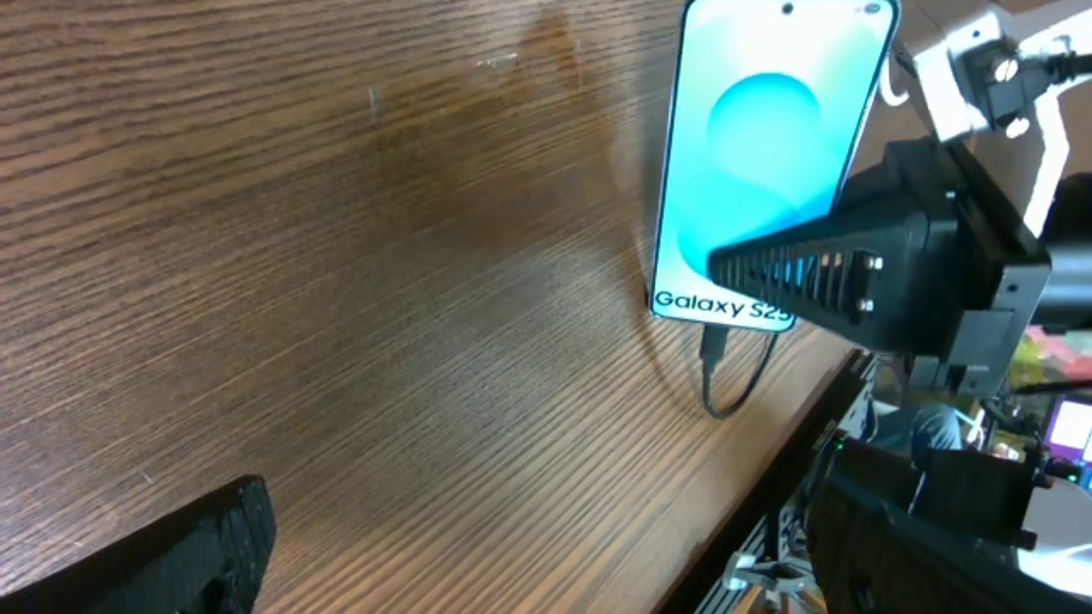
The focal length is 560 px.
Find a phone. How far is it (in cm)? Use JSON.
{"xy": [777, 154], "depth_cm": 21.1}
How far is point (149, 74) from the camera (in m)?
0.121
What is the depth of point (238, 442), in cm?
15.2
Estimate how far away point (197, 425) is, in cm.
14.4
